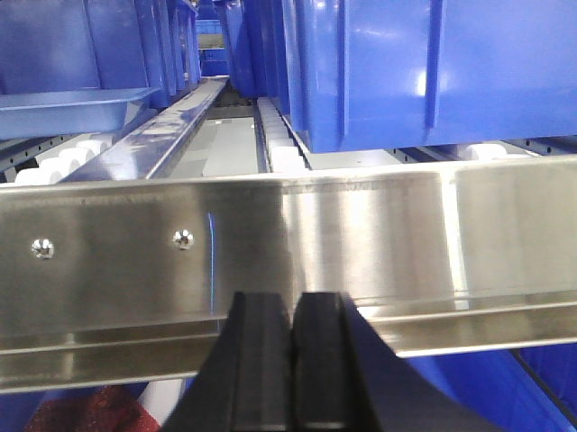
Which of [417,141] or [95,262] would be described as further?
[417,141]

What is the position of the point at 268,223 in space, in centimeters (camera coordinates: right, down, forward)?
(-0.9, 1.0, 20.2)

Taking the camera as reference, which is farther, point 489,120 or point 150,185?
point 489,120

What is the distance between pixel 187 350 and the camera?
0.730ft

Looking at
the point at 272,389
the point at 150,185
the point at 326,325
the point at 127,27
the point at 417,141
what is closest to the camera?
the point at 272,389

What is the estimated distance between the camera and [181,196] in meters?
0.195

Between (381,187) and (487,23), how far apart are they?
0.590 feet

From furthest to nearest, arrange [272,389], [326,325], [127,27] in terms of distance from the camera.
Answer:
[127,27] → [326,325] → [272,389]

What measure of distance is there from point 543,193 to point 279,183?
12.5 centimetres

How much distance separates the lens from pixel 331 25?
29.5cm

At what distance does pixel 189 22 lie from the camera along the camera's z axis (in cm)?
97.2

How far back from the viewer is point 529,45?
31.9 cm

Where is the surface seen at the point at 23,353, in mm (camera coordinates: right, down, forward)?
(-128, 74, 217)

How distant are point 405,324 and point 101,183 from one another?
16.0 centimetres

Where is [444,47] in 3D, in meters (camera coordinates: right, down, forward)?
(0.107, -0.106, 0.309)

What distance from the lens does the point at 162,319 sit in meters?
0.210

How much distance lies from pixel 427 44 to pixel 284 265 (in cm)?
19.9

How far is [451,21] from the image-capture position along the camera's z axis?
30.3cm

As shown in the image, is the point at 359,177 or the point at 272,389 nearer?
the point at 272,389

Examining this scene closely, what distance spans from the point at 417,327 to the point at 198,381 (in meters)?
0.173

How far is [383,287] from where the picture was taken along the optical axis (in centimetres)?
21.6

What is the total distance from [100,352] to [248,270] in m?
0.085

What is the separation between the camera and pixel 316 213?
8.07 inches
